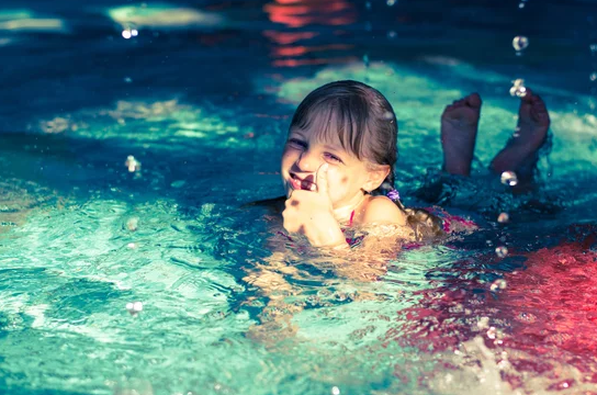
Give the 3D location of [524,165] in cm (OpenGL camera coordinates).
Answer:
(96, 14, -357)

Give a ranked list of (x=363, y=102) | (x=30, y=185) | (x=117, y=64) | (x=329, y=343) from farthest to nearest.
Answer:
(x=117, y=64) → (x=30, y=185) → (x=363, y=102) → (x=329, y=343)

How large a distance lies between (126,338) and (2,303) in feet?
1.47

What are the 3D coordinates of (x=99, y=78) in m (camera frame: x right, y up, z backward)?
(-1.21, 0.72, -5.09)

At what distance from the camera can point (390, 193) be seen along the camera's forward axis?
2.98 m

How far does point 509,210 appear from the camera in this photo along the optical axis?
331cm

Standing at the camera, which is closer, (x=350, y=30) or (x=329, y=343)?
(x=329, y=343)

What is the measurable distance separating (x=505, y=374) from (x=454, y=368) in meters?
0.12

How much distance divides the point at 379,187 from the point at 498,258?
1.57ft

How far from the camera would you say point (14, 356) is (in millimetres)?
2153

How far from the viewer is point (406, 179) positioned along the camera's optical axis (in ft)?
12.1

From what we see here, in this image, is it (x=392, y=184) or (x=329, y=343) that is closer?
(x=329, y=343)

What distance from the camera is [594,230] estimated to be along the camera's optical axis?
2828mm

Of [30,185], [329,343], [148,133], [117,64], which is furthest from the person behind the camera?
[117,64]

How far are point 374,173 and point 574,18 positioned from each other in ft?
14.2

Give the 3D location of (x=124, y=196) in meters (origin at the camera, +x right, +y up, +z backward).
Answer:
(-0.69, 0.00, -3.34)

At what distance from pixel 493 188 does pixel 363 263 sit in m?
1.07

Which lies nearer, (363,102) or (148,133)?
(363,102)

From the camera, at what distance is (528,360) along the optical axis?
207 centimetres

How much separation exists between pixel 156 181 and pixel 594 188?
1.94 meters

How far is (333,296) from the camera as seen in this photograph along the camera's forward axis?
2.42 meters

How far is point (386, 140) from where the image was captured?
8.84ft

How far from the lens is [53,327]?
2291 mm
